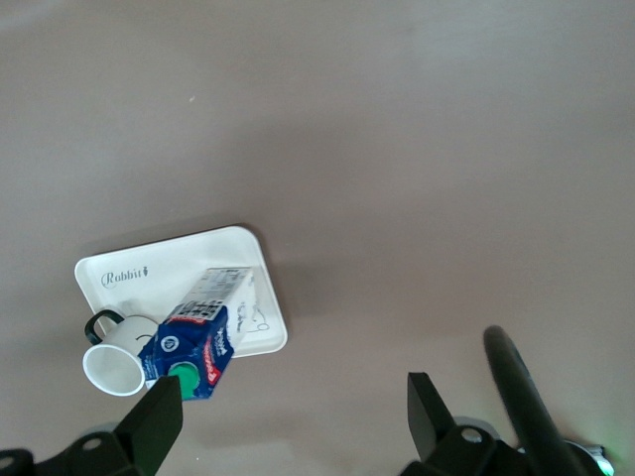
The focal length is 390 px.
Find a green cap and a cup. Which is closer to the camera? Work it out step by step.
Green cap: at (190, 369), depth ≈ 41.1 cm
Cup: at (113, 369), depth ≈ 59.5 cm
Comparison: 41.1 < 59.5
Answer: green cap
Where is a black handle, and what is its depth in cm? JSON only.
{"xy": [106, 312], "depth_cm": 59.6}
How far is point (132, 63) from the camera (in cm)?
48.8
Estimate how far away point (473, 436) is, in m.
0.10
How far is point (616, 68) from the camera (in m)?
0.44
